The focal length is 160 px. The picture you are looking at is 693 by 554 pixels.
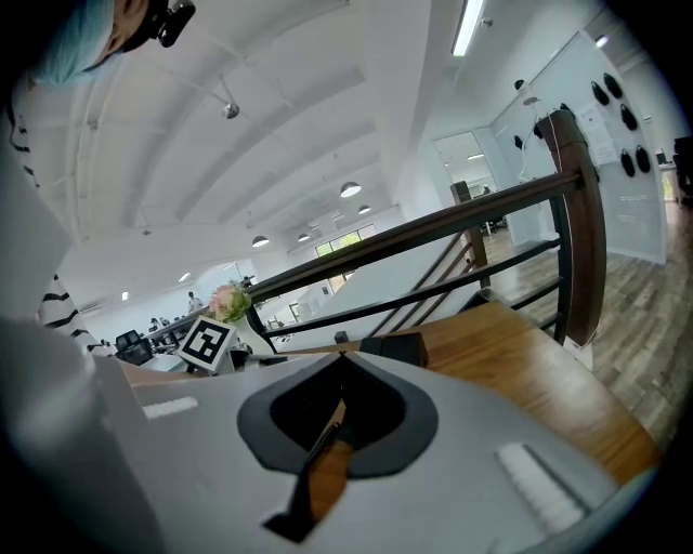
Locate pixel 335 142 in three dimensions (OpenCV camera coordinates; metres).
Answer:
(-0.244, -3.284, 3.470)

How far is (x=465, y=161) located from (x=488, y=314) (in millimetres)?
4184

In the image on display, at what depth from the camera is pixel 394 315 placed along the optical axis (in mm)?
2073

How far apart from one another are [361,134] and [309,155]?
1433mm

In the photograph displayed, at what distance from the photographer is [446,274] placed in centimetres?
180.3

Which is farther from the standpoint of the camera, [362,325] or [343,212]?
[343,212]

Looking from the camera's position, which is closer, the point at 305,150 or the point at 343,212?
the point at 305,150

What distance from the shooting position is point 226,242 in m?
5.021

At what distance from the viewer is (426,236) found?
0.456 metres

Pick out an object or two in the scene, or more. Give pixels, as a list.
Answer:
- cord [326, 433]

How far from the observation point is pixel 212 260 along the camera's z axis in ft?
15.104

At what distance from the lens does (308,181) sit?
184.04 inches

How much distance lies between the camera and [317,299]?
7410 mm

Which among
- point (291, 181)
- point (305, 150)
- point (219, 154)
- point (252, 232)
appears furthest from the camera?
point (252, 232)

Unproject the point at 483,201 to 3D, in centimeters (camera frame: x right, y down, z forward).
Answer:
(42.0, -21.7, 38.7)

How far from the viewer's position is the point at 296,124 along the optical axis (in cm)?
260.6

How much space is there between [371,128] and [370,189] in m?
2.662

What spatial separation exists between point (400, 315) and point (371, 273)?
0.669 meters
